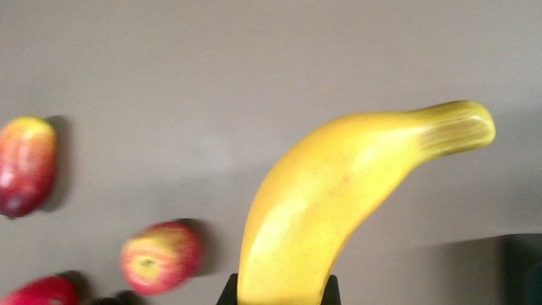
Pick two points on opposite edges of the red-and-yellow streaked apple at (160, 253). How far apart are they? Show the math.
Real size ~ 6.5 cm
Edge pixels: (146, 230), (179, 285)
Size in pixels = sqrt((179 - 146)**2 + (285 - 230)**2) = 64 px
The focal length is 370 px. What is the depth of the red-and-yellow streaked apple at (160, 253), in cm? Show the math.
Depth = focal length * real size / size in pixels = 370 * 6.5 / 64 = 37.6 cm
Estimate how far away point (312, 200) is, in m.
0.127
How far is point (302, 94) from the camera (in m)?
0.379
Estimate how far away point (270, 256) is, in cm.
12.9
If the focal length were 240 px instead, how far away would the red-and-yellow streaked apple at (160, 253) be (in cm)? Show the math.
Depth = focal length * real size / size in pixels = 240 * 6.5 / 64 = 24.4 cm
